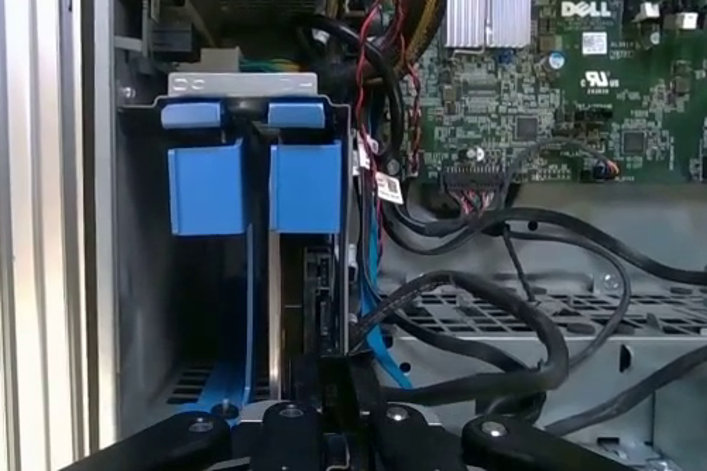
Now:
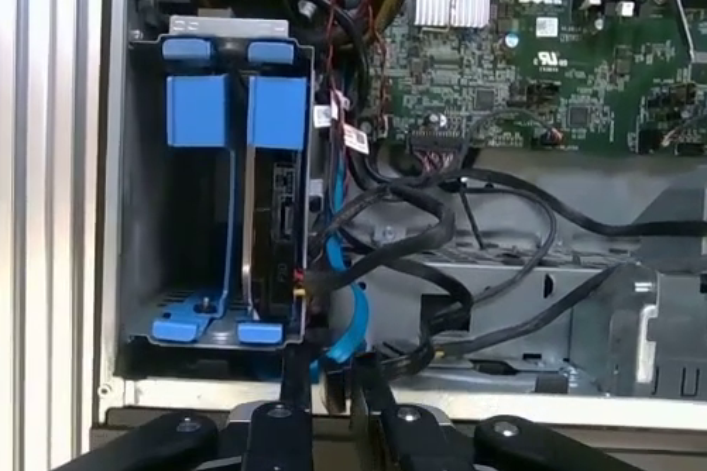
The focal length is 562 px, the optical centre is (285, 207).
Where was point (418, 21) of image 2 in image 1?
[449, 43]
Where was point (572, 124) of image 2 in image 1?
[626, 152]
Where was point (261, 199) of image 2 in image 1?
[290, 294]
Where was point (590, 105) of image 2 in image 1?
[646, 129]
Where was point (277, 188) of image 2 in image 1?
[309, 279]
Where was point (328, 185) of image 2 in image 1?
[361, 249]
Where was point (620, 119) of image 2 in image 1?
[680, 144]
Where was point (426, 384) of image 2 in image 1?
out of view
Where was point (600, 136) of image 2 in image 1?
[658, 164]
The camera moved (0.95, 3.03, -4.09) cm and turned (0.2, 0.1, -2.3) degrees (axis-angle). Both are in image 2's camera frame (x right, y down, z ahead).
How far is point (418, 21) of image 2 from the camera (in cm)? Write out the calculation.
Same point in image 1: (449, 43)
Lens distortion: small
Without the rotation = (449, 43) rotated by (-0.2, -0.1, 2.3) degrees = (454, 52)
Disparity in x = 454 - 418 = 36 px
Pixels from centre = 454 - 285 = 169 px
Depth = (focal length × move right - pixels from centre × move ahead) / disparity = (562 × 0.95 - 169 × (-4.09)) / 36 = (533.9 - (-691.21)) / 36 = 1225.11 / 36 = 34.0 cm
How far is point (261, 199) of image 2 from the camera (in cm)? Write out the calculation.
Same point in image 1: (290, 294)
Lens distortion: small
Without the rotation = (290, 294) rotated by (-0.2, -0.1, 2.3) degrees = (285, 296)
Disparity in y = 296 - 199 = 97 px
Pixels from centre = 296 - 207 = 89 px
Depth = (focal length × move down - pixels from centre × move ahead) / disparity = (562 × 3.03 - 89 × (-4.09)) / 97 = (1702.86 - (-364.01)) / 97 = 2066.87 / 97 = 21.3 cm
